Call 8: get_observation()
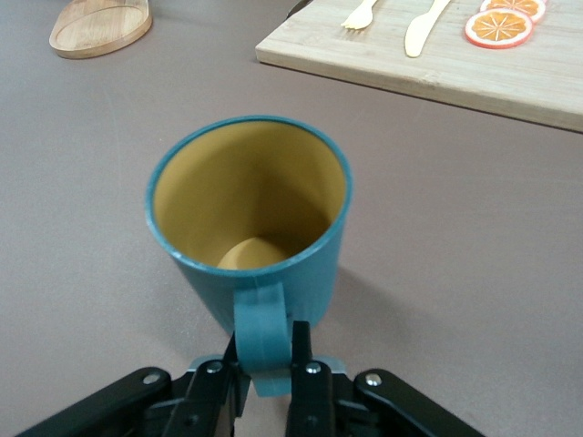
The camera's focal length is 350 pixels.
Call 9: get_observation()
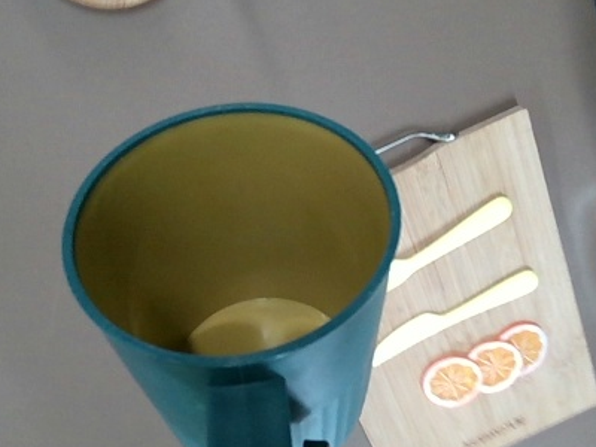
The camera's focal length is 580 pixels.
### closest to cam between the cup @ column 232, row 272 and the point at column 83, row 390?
cup @ column 232, row 272

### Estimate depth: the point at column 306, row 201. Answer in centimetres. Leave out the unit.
16.8

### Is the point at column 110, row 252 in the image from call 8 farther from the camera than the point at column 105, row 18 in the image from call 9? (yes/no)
No

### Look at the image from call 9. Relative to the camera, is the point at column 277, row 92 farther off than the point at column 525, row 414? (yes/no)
No

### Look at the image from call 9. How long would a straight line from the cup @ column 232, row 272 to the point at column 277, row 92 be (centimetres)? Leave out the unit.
30.7

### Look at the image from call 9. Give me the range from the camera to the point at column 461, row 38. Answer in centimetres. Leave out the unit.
48.2

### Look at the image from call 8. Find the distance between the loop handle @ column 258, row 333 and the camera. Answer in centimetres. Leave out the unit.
11.7

